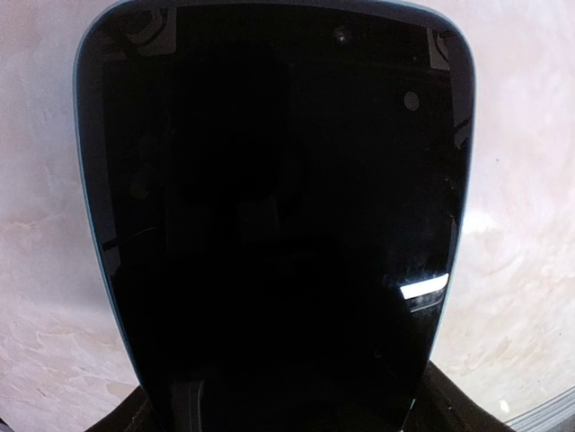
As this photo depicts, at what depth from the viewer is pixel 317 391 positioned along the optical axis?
7.2 cm

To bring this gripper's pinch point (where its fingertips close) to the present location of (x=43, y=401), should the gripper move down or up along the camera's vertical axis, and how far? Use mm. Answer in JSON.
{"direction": "down", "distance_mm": 71}

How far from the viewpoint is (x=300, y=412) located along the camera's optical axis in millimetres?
74

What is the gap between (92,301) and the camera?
0.102 m

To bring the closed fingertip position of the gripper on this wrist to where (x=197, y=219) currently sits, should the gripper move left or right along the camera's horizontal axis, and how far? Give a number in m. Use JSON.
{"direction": "left", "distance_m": 0.018}

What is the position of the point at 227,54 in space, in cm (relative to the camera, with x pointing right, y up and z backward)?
(-1.0, 2.8, -4.9)

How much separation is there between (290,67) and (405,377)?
3.10 inches

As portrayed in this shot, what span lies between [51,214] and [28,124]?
3.1 cm

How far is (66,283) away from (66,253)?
1.5 centimetres

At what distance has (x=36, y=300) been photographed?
10.1 centimetres

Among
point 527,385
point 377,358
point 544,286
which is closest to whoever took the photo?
point 377,358

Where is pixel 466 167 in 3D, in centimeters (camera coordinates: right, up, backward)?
(5.7, 1.6, -9.0)

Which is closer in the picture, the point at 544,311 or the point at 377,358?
the point at 377,358

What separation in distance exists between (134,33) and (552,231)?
0.162 meters

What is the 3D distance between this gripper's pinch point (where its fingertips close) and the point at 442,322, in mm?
71

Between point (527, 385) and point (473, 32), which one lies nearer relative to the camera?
point (473, 32)

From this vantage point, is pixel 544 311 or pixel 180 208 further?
pixel 544 311

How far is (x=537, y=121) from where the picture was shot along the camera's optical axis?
0.084 m

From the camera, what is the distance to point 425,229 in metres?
0.063

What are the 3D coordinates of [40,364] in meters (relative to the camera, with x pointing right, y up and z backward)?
(-0.132, -0.079, -0.120)

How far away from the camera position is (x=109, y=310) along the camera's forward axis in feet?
0.344

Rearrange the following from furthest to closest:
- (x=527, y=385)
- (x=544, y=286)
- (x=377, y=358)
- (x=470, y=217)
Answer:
(x=527, y=385) > (x=544, y=286) > (x=470, y=217) > (x=377, y=358)

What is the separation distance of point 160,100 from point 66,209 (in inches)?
2.49

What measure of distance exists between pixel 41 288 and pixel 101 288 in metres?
0.031

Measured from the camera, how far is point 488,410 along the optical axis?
0.184m

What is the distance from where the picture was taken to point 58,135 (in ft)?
0.245

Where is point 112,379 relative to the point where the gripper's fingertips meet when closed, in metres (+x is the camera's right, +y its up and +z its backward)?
(-0.087, -0.029, -0.030)
